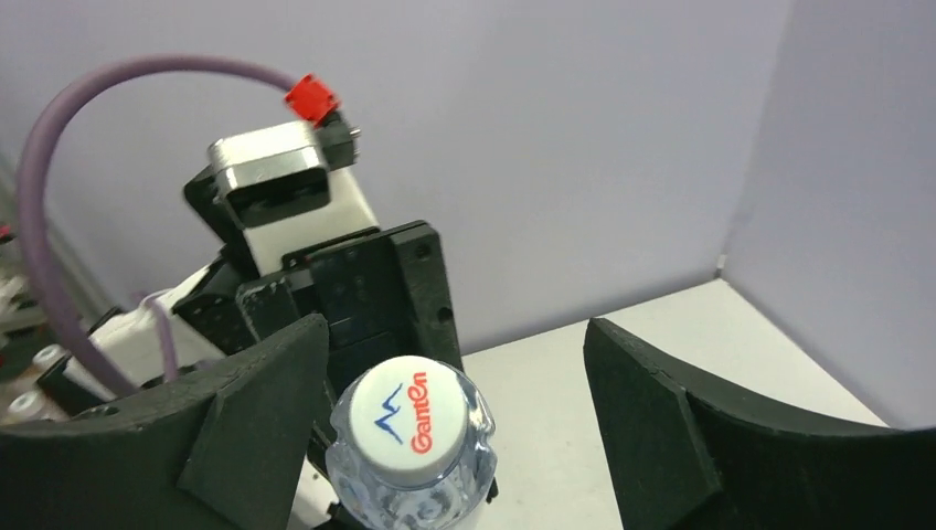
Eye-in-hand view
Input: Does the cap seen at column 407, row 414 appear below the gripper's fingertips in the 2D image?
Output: yes
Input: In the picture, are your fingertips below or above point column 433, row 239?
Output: below
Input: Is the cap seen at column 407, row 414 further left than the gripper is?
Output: yes
